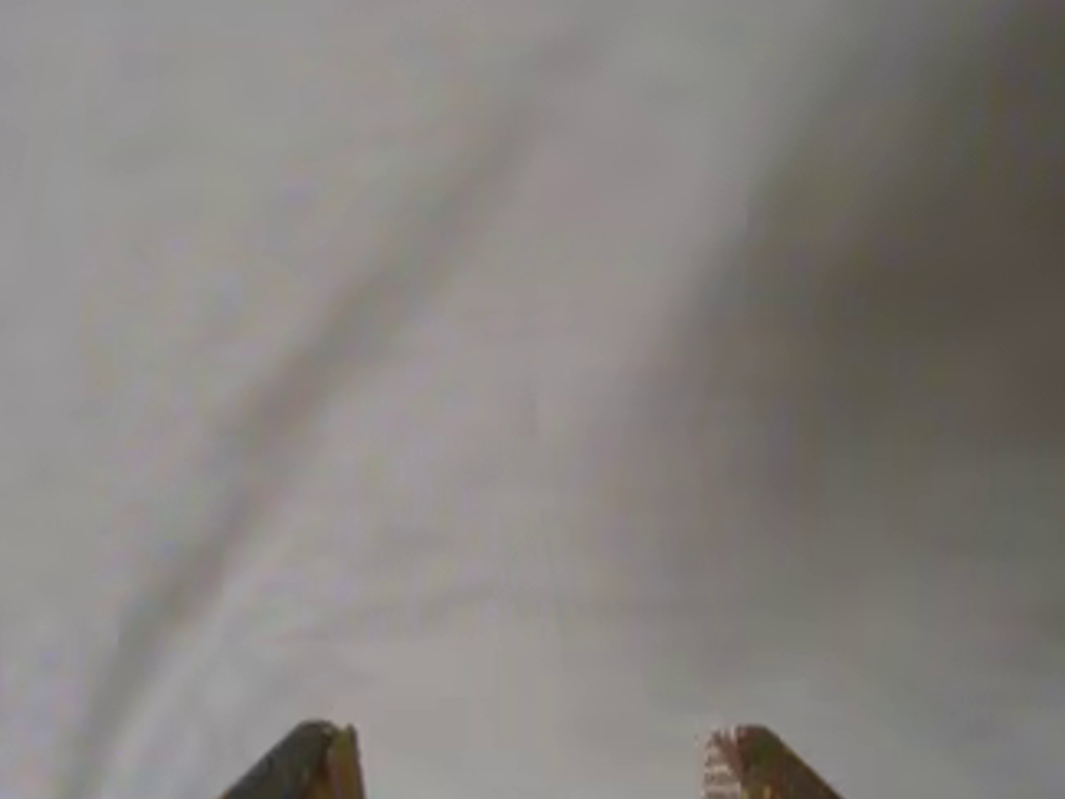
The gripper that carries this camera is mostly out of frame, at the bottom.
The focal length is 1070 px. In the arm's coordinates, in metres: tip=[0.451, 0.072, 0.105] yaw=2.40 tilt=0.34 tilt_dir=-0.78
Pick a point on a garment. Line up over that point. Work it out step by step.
Garment: at (525, 286)
Spot straight below the gripper: (739, 353)
Gap right in the picture ~ -0.041 m
Gap up in the picture ~ 0.007 m
Picture right, in the arm's axes = (cos(yaw), sin(yaw)) = (cos(2.40), sin(2.40)) = (-0.737, 0.675)
Picture up, in the arm's axes = (-sin(yaw), cos(yaw)) = (-0.675, -0.737)
Move = gap right * picture right + gap up * picture up = -0.041 * (-0.737, 0.675) + 0.007 * (-0.675, -0.737) = (0.025, -0.033) m
New position = tip + move = (0.451, 0.072) + (0.025, -0.033) = (0.476, 0.039) m
Distance to move = sqrt(0.025**2 + (-0.033)**2) = 0.041 m
Already lined up (within 0.02 m)? 0.041 >= 0.02, so no
